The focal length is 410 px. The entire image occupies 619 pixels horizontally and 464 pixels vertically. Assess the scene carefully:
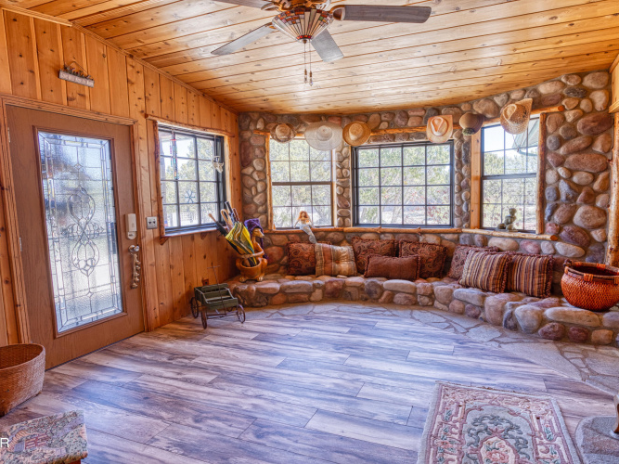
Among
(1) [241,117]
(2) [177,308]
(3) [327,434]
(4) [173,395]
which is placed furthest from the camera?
(1) [241,117]

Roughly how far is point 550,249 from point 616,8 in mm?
2186

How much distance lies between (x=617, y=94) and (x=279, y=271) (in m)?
4.01

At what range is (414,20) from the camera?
1.98 metres

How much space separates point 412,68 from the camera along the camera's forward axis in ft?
12.5

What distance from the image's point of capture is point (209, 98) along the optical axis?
4.73 m

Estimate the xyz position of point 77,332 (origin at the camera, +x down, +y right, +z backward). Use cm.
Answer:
(83, -191, -340)

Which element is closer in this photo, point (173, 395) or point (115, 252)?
point (173, 395)

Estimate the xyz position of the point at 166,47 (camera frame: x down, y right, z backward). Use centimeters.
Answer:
(-162, -126, -361)

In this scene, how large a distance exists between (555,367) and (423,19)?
257 cm

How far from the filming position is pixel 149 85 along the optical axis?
3.98m

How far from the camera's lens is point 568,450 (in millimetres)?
1981

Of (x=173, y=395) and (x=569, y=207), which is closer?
(x=173, y=395)

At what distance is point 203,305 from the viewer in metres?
4.17

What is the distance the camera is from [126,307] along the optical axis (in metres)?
3.83

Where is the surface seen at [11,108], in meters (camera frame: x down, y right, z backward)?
(-0.87, -2.09, -2.92)

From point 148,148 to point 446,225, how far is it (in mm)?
3579

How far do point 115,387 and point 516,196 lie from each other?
4.22 meters

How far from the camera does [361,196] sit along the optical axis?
18.0 ft

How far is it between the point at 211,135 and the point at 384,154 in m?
2.21

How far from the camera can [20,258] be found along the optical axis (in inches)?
118

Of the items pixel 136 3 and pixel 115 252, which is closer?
pixel 136 3

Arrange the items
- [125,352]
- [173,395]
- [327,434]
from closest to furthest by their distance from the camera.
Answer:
[327,434] → [173,395] → [125,352]
